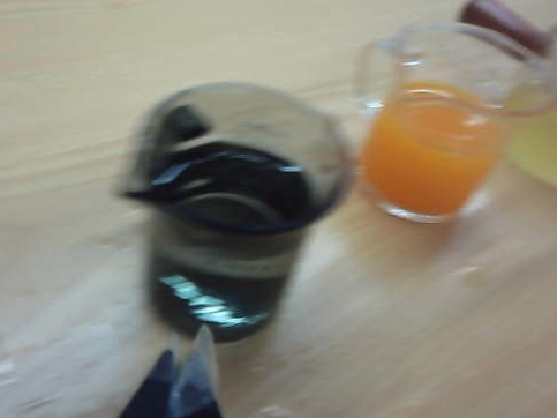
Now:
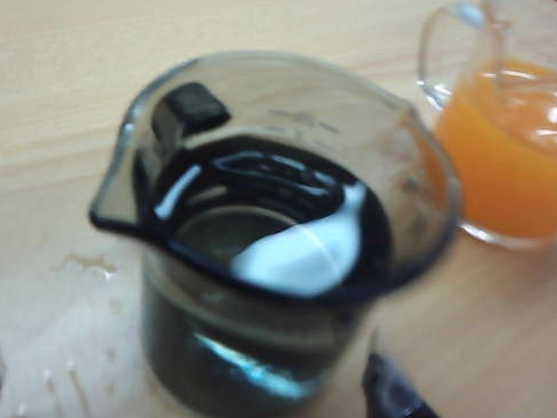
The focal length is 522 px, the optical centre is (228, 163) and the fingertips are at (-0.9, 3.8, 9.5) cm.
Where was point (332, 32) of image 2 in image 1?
[293, 61]
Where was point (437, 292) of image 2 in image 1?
[364, 254]
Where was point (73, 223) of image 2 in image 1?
[92, 213]
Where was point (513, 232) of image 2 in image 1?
[421, 210]
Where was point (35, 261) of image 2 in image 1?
[64, 240]
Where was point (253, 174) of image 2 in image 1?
[226, 169]
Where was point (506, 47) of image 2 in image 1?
[421, 72]
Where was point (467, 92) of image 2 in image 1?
[387, 106]
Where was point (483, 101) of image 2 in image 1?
[398, 112]
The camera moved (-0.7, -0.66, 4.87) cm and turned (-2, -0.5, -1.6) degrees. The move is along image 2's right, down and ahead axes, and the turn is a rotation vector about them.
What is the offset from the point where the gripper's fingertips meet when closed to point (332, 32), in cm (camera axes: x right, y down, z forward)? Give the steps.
Match in image 1: (293, 61)
Lens distortion: small
Corrected for the turn = (293, 61) rotated by (2, 0.5, 1.6) degrees = (301, 44)
Parallax in x = 301 - 332 = -31 px
Pixels from centre = 301 - 228 = 73 px
Depth = (focal length · move right - pixels from centre · move ahead) / parallax = (522 · (-0.7) - 73 · 4.87) / (-31) = (-365.4 - 355.51) / (-31) = -720.91 / (-31) = 23.3 cm
Right of the camera = (x - centre x) · depth / focal length = (332 - 228) · 23.3 / 522 = 4.6 cm
Down from the camera = (y - centre y) · depth / focal length = (32 - 163) · 23.3 / 522 = -5.8 cm
Offset = (right, down, depth) - fingertips = (4.6, -5.8, 23.3) - (-0.9, 3.8, 9.5) = (5.5, -9.6, 13.8) cm
Is that point where the fingertips would close? no
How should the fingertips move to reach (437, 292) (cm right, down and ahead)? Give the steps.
Match in image 1: (364, 254)
Lens distortion: small
Corrected for the turn = (364, 254) rotated by (2, 0.5, 1.6) degrees = (366, 239)
Parallax in x = 366 - 437 = -71 px
Pixels from centre = 366 - 228 = 138 px
Depth = (focal length · move right - pixels from centre · move ahead) / parallax = (522 · (-0.7) - 138 · 4.87) / (-71) = (-365.4 - 672.06) / (-71) = -1037.46 / (-71) = 14.6 cm
Right of the camera = (x - centre x) · depth / focal length = (437 - 228) · 14.6 / 522 = 5.8 cm
Down from the camera = (y - centre y) · depth / focal length = (292 - 163) · 14.6 / 522 = 3.6 cm
Offset = (right, down, depth) - fingertips = (5.8, 3.6, 14.6) - (-0.9, 3.8, 9.5) = (6.7, -0.2, 5.1) cm
Is that point where the fingertips would close? no
